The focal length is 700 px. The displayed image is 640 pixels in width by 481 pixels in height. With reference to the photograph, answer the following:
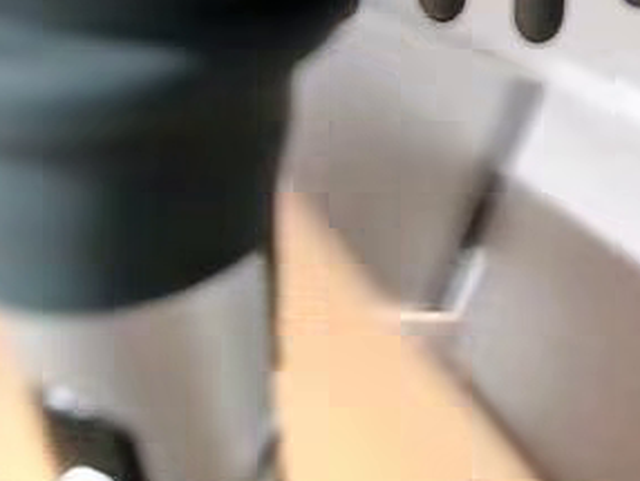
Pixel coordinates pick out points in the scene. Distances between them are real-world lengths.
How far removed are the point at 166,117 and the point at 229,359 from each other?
0.027 m

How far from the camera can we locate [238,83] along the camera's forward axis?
73mm

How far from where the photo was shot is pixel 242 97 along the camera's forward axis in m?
0.074

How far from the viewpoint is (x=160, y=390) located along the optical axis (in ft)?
0.248

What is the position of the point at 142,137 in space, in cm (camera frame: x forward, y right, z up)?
(7.3, -1.7, 1.0)

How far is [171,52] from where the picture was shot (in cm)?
6.9

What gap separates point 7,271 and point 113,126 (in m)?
0.016

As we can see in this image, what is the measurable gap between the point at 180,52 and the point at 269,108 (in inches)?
0.46

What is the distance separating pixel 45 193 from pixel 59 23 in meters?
0.015

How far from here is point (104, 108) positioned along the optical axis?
0.226 ft

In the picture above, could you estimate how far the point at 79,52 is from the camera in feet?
0.220

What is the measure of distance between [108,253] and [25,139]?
0.050 ft

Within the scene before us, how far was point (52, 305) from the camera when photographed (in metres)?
0.069

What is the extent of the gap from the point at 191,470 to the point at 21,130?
38 millimetres

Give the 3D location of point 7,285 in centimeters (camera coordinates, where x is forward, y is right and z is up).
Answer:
(6.9, -2.7, -0.4)

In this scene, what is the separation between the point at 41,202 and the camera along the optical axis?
0.217ft

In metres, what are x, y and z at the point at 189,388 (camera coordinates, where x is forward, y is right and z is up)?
(0.079, -0.013, -0.015)

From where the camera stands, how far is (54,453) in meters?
0.083
